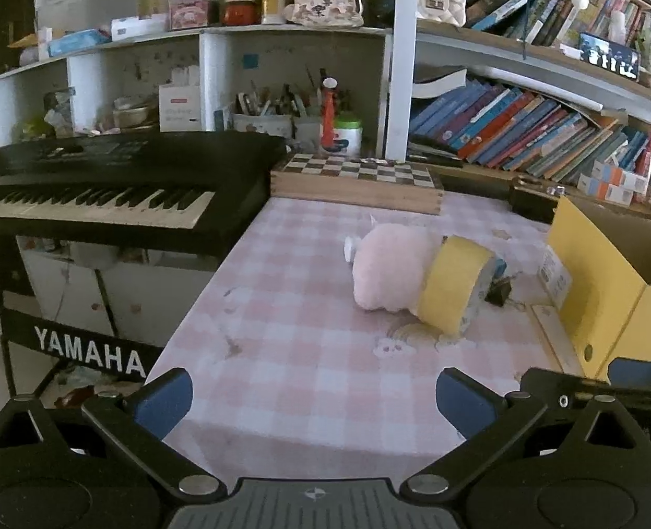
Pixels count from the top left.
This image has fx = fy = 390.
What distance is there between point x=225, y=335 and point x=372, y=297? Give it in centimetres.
14.2 centimetres.
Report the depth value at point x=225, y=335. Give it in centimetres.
35.1 centimetres.
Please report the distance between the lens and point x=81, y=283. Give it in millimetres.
1062 millimetres.
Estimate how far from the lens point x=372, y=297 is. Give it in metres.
0.367 metres.
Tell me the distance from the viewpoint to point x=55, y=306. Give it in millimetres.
1144 millimetres.
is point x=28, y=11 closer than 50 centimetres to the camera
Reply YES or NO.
NO.
